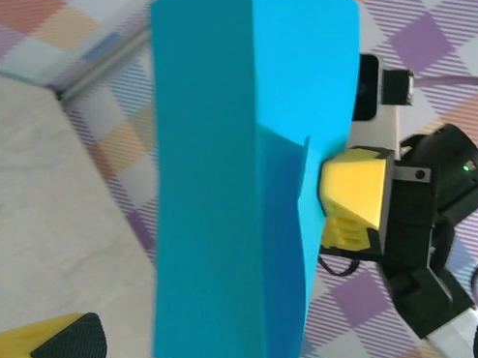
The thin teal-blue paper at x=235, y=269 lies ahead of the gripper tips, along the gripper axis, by 4.7 cm.
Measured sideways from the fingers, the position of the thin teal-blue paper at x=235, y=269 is 1.9 cm left.
